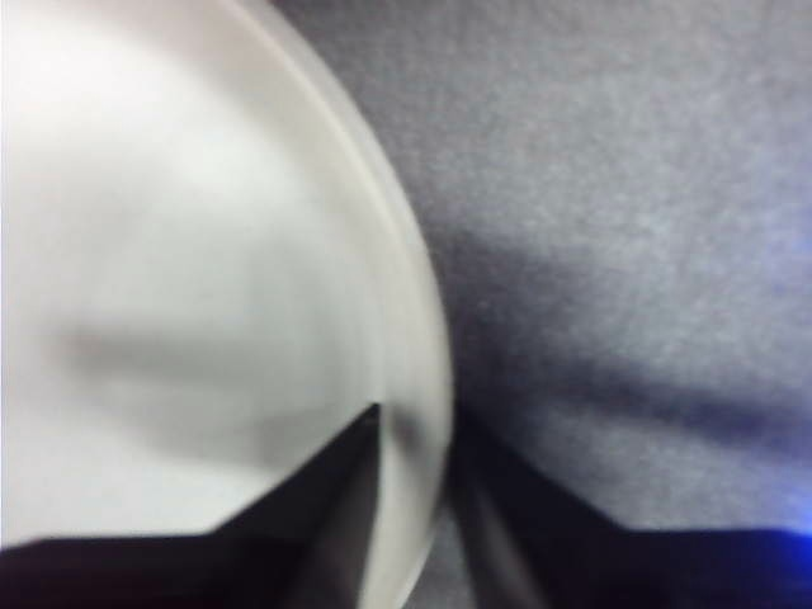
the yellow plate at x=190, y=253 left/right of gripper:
left
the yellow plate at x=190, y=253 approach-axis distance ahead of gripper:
2.7 cm
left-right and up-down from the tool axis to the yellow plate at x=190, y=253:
5.4 cm left; 3.5 cm up
